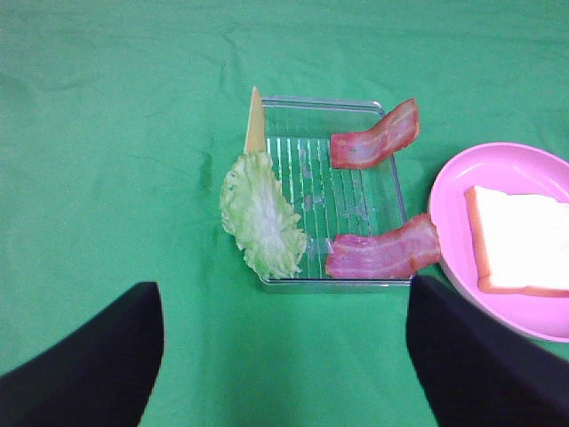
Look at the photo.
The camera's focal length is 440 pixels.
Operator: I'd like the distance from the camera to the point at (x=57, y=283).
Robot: 0.370 metres
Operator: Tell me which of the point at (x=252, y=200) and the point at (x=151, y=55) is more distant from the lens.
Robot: the point at (x=151, y=55)
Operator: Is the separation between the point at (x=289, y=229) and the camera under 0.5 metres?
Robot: yes
